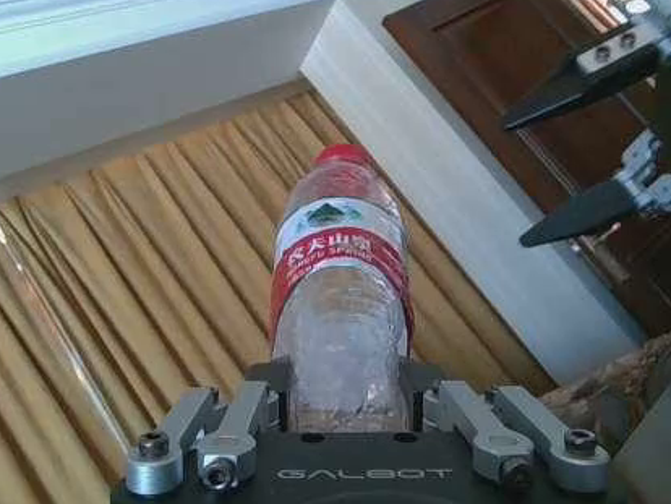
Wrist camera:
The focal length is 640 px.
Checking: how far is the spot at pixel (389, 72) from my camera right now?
The range from the camera to the spot at pixel (389, 72) is 2.46 metres.
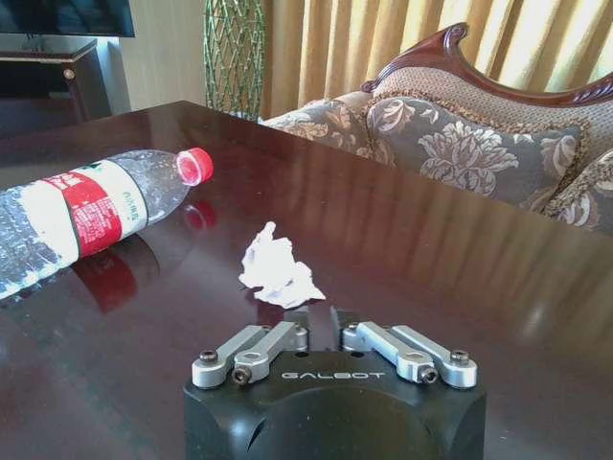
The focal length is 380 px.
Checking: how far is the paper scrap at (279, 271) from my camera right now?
The range from the camera to the paper scrap at (279, 271) is 0.27 metres.
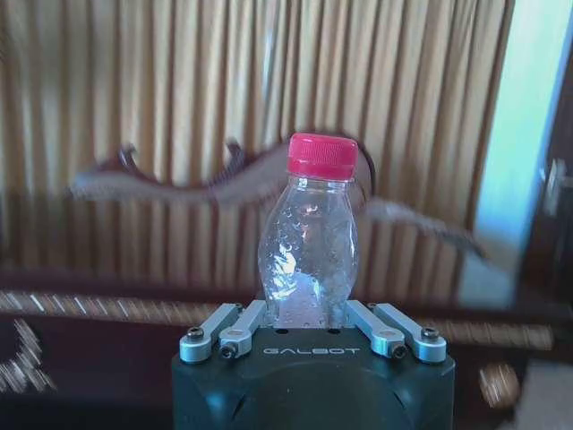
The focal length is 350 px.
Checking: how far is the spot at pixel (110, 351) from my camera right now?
The range from the camera to the spot at pixel (110, 351) is 0.37 metres.
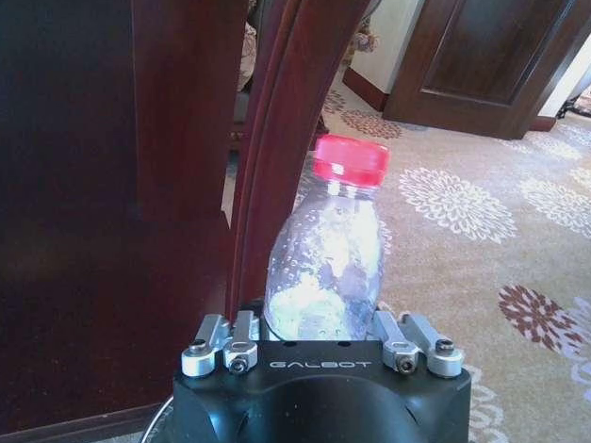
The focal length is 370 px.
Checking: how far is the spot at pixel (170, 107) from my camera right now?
The range from the camera to the spot at pixel (170, 107) is 0.67 metres.
